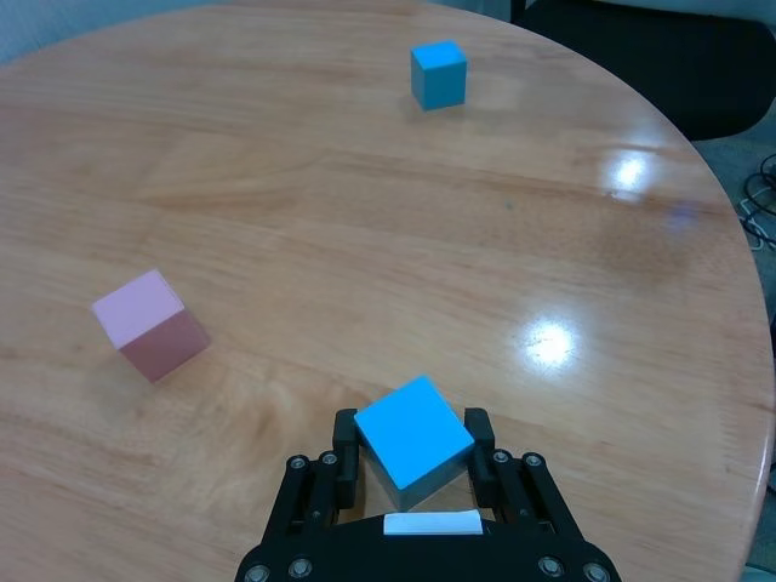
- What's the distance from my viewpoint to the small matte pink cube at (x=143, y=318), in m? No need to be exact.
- About 0.19 m.
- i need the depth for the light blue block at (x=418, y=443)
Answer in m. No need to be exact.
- That's 0.16 m.
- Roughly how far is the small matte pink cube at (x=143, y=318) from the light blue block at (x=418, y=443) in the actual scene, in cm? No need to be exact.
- That's roughly 12 cm.
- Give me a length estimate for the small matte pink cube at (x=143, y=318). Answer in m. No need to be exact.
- I'd guess 0.04 m.
